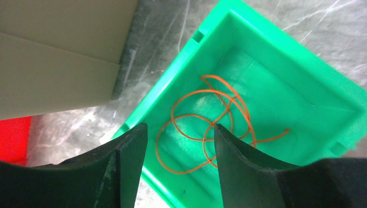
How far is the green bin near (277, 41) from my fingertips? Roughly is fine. 4 in in a straight line.
